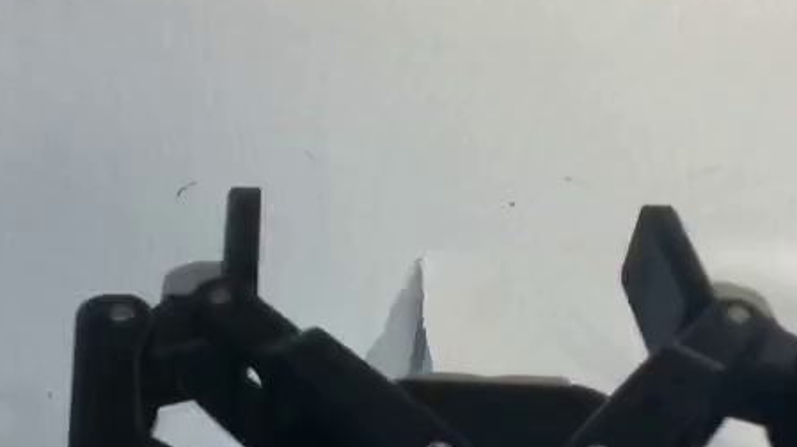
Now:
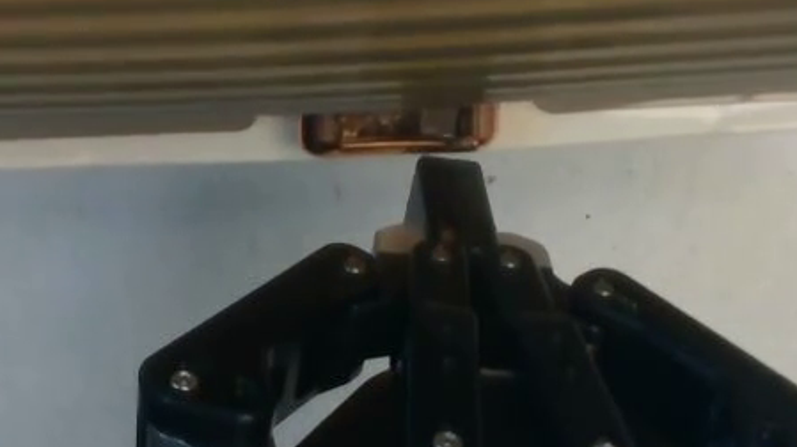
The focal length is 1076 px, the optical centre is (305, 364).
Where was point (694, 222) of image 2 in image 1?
out of view
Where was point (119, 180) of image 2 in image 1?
out of view
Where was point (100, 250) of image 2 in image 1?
out of view
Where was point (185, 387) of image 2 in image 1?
moved
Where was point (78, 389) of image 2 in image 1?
out of view
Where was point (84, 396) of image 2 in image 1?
out of view
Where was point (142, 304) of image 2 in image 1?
out of view
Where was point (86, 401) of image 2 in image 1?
out of view
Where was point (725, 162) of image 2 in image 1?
out of view
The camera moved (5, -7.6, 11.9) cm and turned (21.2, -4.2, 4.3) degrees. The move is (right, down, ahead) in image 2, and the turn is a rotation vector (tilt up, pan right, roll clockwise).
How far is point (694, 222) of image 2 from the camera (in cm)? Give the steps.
In image 1: out of view, so can't triangulate
Estimated depth ≈ 39.3 cm
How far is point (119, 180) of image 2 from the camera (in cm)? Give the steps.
In image 1: out of view, so can't triangulate
Estimated depth ≈ 40.1 cm
